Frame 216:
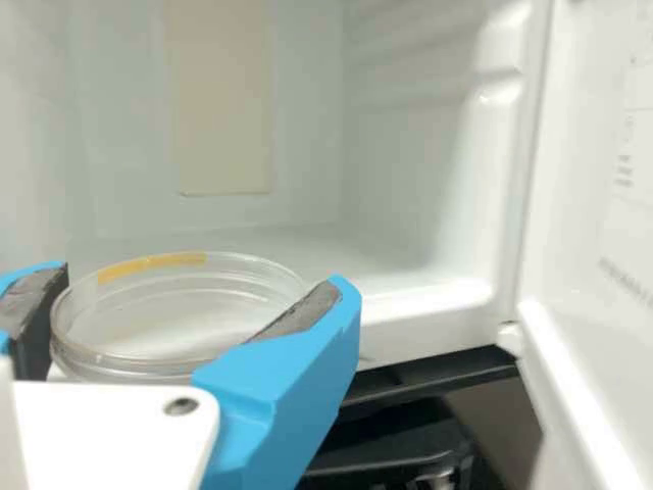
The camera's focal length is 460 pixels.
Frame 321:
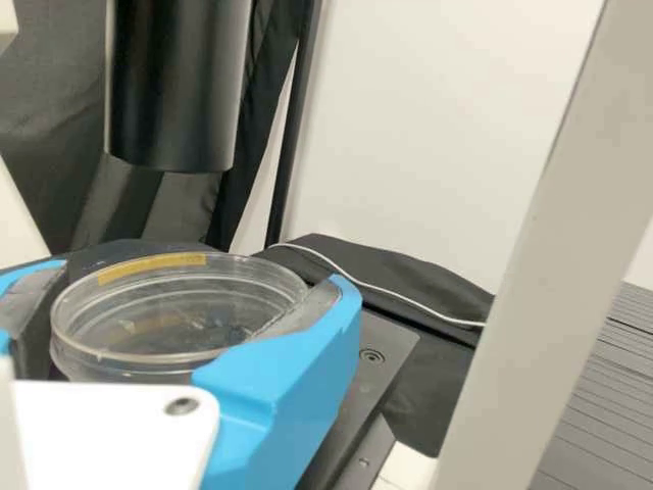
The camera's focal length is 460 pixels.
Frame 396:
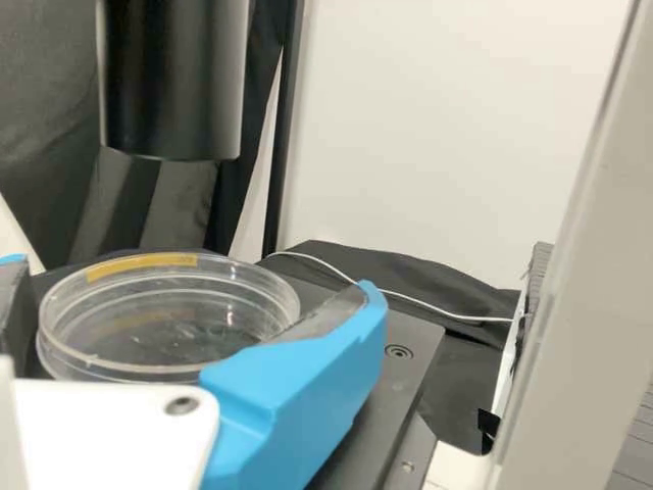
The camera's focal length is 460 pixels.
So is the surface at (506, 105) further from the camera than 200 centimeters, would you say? No.
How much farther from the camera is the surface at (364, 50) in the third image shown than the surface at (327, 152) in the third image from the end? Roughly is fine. 46 centimeters.
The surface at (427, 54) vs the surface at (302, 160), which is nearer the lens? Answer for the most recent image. The surface at (427, 54).
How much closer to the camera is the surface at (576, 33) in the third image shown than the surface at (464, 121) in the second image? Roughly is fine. 14 centimeters.
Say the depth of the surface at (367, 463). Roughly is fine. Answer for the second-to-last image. 13 centimeters.
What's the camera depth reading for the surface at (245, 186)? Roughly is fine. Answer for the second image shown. 121 centimeters.
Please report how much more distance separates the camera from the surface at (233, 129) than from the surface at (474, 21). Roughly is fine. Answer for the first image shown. 17 centimeters.
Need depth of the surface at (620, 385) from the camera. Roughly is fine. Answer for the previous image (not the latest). 30 centimeters.
